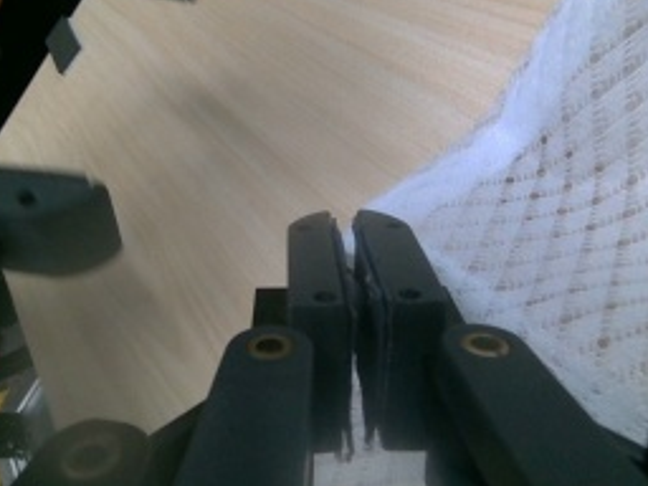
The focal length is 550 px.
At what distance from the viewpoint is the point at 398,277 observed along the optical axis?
0.08 metres

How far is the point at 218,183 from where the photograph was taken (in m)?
0.21

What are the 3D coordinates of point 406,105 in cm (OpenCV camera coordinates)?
(2.5, -4.3, 16.9)

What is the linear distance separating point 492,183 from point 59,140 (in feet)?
0.83

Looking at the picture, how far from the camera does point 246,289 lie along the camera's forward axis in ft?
0.62

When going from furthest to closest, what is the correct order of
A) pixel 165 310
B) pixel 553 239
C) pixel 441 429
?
pixel 165 310, pixel 553 239, pixel 441 429

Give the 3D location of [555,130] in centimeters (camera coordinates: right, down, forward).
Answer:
(5.5, -2.7, 13.2)

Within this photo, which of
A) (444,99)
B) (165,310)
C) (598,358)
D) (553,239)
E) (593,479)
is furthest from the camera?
(165,310)

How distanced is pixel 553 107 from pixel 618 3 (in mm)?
25

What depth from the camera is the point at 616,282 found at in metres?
0.12

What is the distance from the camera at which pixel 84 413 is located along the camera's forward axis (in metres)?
0.22

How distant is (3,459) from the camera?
1.31m

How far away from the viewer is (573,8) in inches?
4.84

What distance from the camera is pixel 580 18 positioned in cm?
12.2

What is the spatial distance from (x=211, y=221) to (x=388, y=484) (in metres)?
0.12

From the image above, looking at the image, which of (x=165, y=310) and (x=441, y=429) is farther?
(x=165, y=310)

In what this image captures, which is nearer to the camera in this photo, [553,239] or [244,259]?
[553,239]

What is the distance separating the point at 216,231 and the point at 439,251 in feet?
0.31

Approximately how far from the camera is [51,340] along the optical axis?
25.2 centimetres

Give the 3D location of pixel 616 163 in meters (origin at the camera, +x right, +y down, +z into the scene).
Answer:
(0.065, -0.018, 0.126)

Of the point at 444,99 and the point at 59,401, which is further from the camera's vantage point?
the point at 59,401

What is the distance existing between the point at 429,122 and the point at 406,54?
27 mm

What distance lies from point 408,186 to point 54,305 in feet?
0.62
